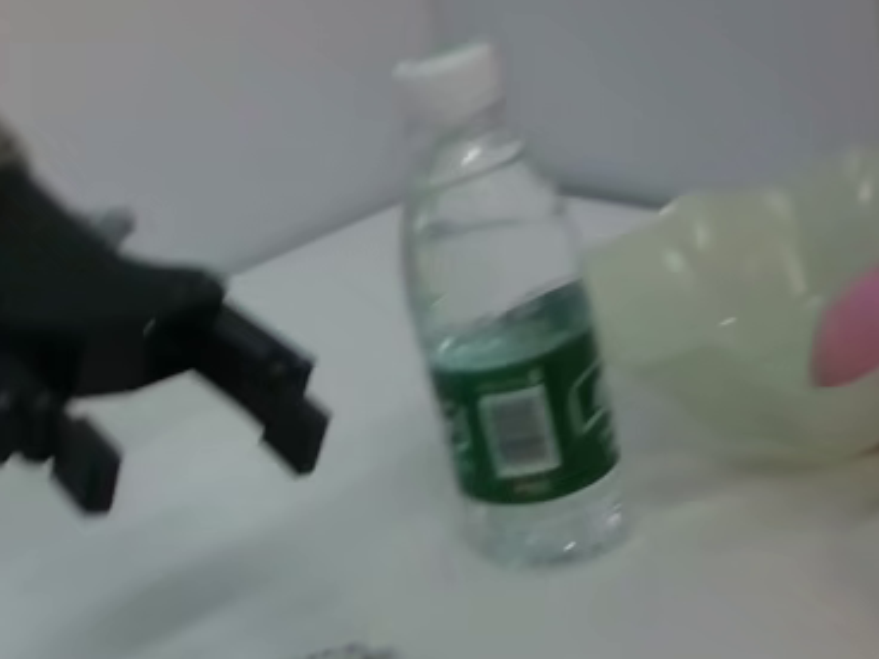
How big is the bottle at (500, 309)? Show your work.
Actual size ≈ 17.7 cm
Edges: (449, 54), (551, 562)
Size in pixels = sqrt((551 - 449)^2 + (562 - 54)^2) = 518 px
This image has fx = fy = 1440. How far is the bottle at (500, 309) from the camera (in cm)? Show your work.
Distance = focal length * actual size / size in pixels = 1440 * 17.7 / 518 = 49.2 cm
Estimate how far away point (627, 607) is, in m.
0.48
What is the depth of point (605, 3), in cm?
80.7
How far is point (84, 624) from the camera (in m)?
0.58
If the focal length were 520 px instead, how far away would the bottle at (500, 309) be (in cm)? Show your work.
Distance = focal length * actual size / size in pixels = 520 * 17.7 / 518 = 17.8 cm
